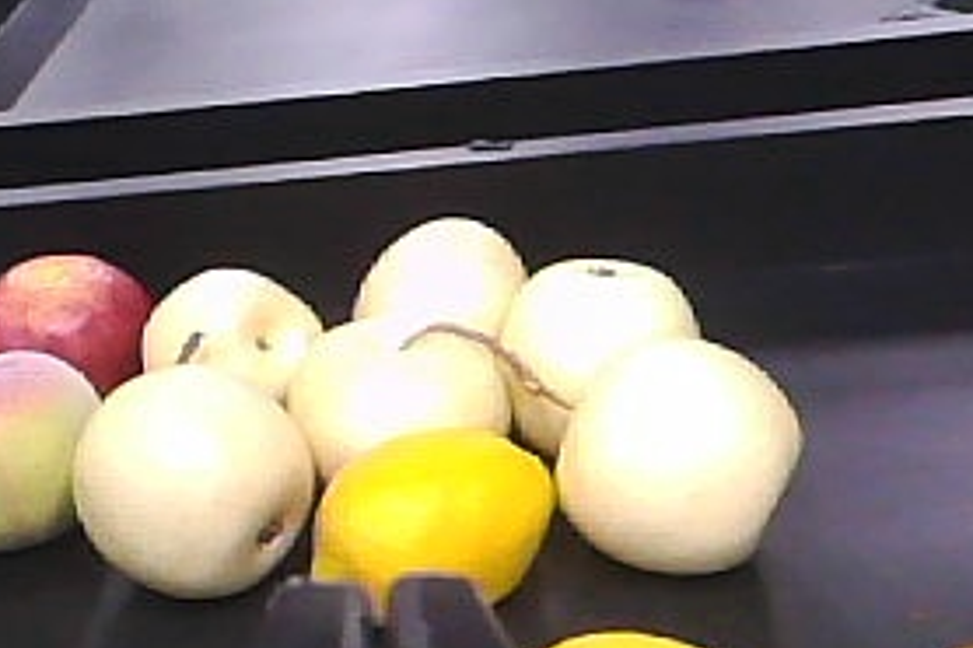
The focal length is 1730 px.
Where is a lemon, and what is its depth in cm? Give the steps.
Position in the image: (446, 502)
Edge pixels: (316, 516), (551, 516)
Size in the image = 551 − 316 = 235 px
Actual size ≈ 8.0 cm
Distance from the camera = focal length × actual size / size in the image = 1730 × 8.0 / 235 = 58.9 cm
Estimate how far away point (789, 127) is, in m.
0.796
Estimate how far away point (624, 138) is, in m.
0.807
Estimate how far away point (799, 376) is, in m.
0.721
